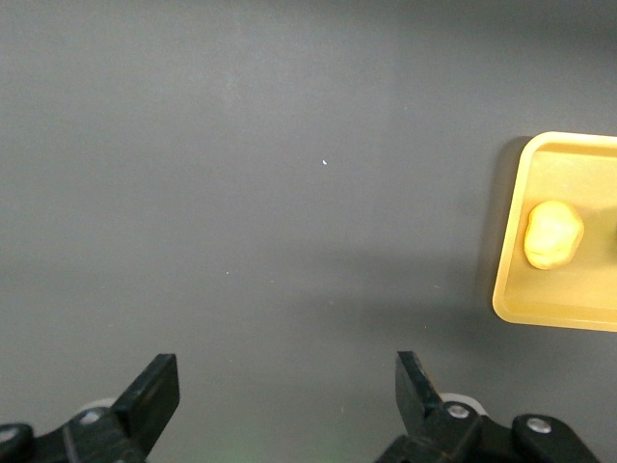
I'm curious how long the yellow potato is. Don't use digits.
Nine centimetres.

How far are the orange-yellow tray located at (571, 168) and the yellow potato located at (555, 229) from each other? Don't use digits.
Ten centimetres.

